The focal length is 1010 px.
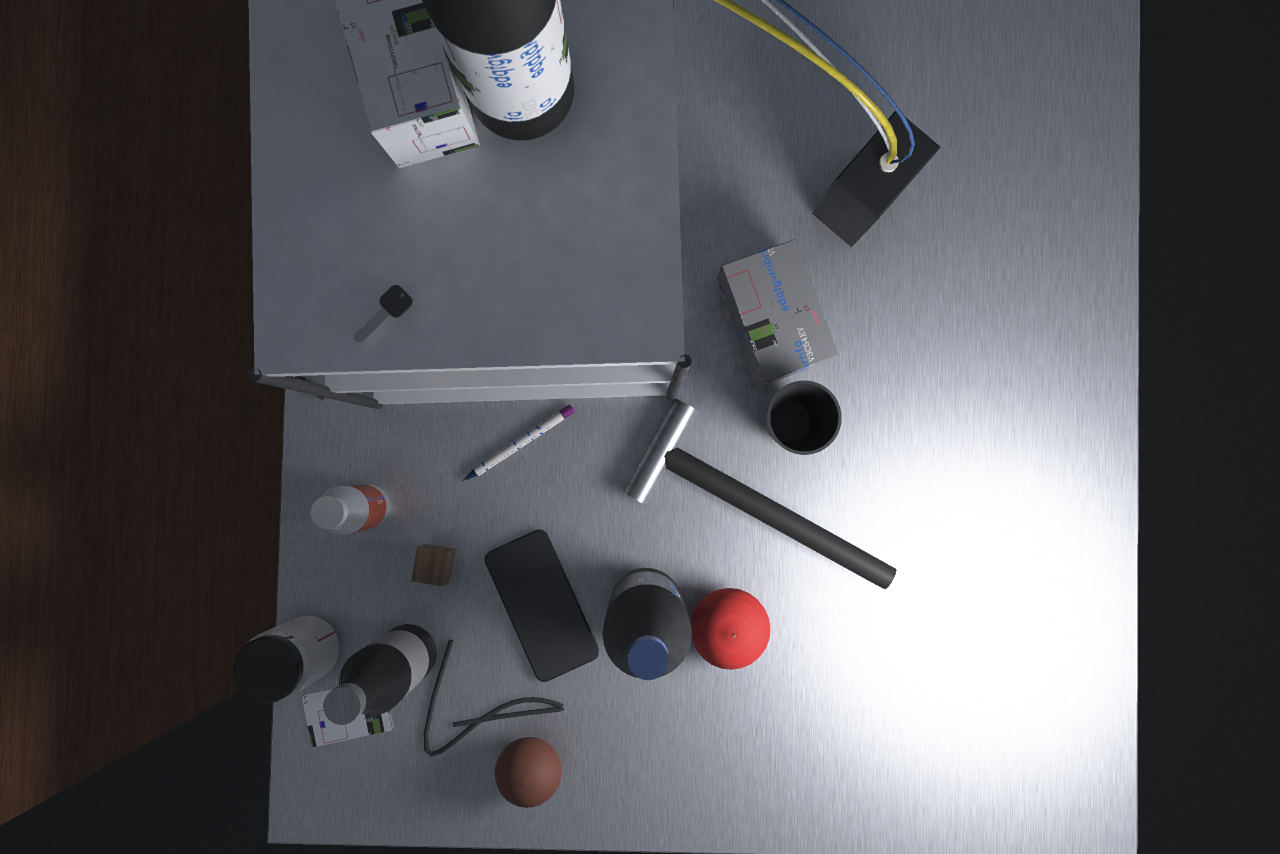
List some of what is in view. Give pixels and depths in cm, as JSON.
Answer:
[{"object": "bottle", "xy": [381, 674], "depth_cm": 87.6}, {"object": "pen", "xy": [520, 442], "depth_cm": 104.1}]

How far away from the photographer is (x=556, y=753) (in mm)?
1006

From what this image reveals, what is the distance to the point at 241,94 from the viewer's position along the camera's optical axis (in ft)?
5.578

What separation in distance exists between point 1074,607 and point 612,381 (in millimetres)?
551

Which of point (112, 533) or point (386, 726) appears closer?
point (386, 726)

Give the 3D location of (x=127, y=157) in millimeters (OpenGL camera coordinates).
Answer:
(-676, 356, -1332)

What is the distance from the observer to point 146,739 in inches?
55.94

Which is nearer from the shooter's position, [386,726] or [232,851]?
[386,726]

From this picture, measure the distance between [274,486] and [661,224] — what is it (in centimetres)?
139.3

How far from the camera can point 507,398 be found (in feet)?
3.397

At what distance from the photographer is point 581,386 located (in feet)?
3.398

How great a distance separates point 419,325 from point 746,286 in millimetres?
382

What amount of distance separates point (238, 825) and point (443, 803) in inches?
42.97

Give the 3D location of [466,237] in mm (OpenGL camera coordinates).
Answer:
(-124, 135, -719)

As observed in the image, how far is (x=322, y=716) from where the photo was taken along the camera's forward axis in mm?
1039

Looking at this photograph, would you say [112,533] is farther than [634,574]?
Yes

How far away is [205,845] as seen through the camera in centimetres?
190.1

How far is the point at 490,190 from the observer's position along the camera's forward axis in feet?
2.364
